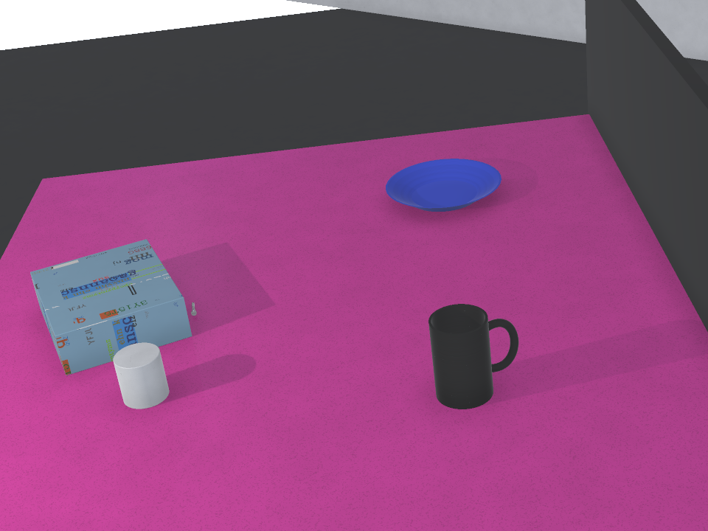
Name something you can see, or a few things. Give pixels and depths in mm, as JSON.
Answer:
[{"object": "mug", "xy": [465, 355], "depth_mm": 1328}, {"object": "box", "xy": [109, 304], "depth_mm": 1558}]

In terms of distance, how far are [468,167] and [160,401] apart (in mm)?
712

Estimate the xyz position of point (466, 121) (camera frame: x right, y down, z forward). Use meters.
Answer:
(0.424, -0.543, 4.434)

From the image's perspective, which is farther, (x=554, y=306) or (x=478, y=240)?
(x=478, y=240)

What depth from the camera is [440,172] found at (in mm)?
1926

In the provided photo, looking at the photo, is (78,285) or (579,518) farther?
(78,285)

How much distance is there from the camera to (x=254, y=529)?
122.2 cm

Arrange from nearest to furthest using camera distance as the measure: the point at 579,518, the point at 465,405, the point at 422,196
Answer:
the point at 579,518, the point at 465,405, the point at 422,196

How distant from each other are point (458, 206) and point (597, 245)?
9.13 inches

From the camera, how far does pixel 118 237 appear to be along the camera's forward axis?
188.2cm

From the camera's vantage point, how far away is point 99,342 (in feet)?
5.024

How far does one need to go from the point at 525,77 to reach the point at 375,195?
3.007 meters

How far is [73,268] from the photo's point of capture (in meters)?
1.664

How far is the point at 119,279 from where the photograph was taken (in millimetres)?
1619

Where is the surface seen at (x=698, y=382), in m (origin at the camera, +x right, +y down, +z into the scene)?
(0.396, 0.135, 1.356)

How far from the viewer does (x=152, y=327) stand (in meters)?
1.552

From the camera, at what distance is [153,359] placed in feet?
4.678

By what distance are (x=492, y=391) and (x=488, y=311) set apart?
0.191 metres
